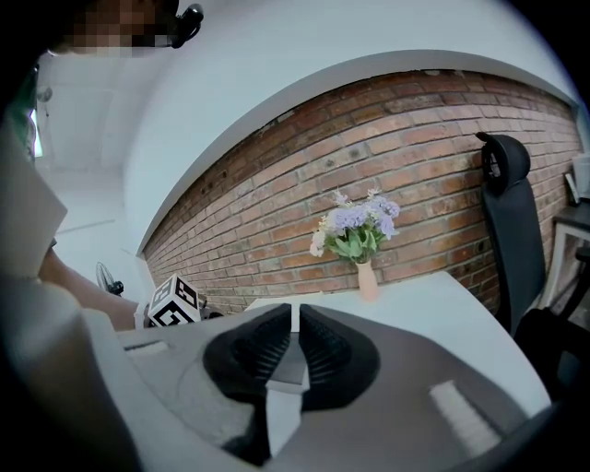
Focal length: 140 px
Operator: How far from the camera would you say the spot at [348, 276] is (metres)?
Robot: 0.473
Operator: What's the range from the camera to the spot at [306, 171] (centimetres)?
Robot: 45.5
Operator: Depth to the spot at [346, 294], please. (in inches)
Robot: 18.6
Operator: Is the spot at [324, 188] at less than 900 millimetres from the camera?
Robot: Yes.
